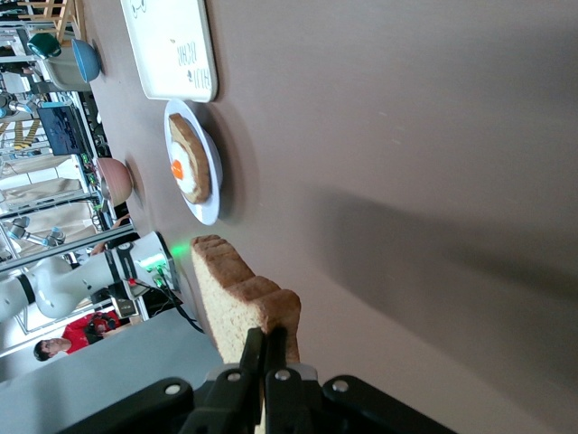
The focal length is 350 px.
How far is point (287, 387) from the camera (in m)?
0.109
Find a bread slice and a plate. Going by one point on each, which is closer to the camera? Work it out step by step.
Bread slice: pixel (181, 133), depth ≈ 55.3 cm
Plate: pixel (205, 212), depth ≈ 63.2 cm
Depths: 55.3 < 63.2
Answer: bread slice
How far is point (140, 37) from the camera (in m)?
0.711
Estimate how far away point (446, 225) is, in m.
0.260
